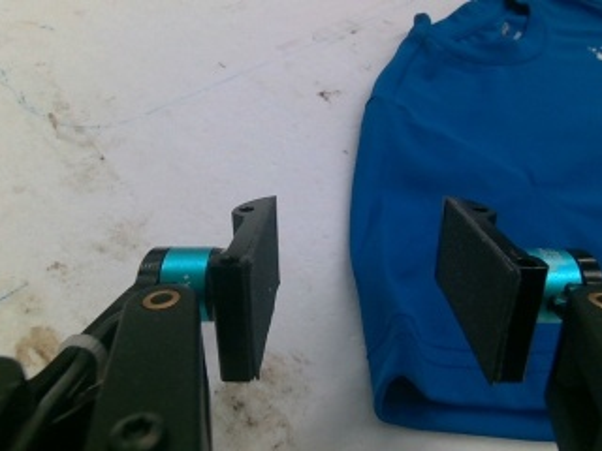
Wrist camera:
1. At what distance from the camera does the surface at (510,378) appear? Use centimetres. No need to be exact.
Around 8 cm.
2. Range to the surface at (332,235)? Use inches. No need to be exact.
Around 6 in.
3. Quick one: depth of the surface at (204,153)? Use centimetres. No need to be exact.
Around 18 cm.
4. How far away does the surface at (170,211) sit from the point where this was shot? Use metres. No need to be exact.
Around 0.16 m.
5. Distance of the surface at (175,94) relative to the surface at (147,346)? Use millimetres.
Around 172 mm.
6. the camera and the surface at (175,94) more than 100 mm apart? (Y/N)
Y.
